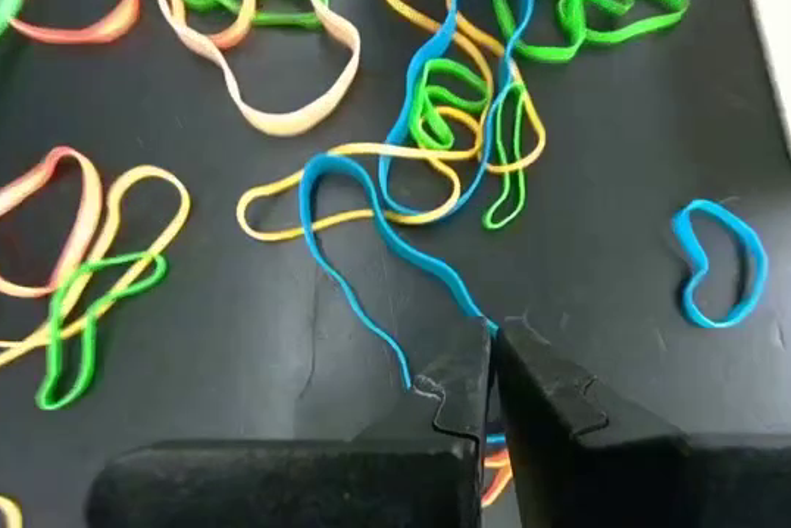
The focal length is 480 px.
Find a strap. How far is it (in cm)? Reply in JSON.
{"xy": [700, 205], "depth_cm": 24.7}
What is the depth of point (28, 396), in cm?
20.0
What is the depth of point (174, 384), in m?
0.207
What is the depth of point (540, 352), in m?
0.085
